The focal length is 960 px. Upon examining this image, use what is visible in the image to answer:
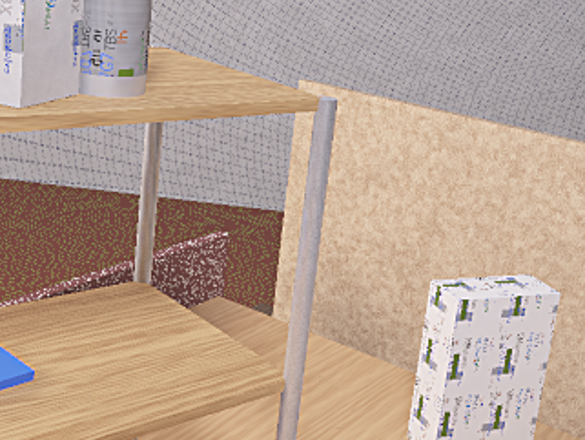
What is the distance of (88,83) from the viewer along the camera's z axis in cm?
67.1

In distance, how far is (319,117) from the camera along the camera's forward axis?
759 millimetres

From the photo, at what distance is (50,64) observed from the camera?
24.75 inches

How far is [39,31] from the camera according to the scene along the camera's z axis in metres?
0.609

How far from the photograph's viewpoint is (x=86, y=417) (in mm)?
740

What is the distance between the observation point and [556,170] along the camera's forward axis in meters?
1.475

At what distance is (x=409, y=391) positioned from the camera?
1.395m
